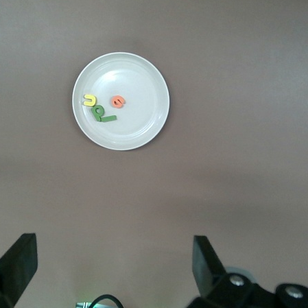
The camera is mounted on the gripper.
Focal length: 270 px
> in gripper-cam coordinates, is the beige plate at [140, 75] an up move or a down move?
Up
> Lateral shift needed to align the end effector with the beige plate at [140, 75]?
27mm to the right
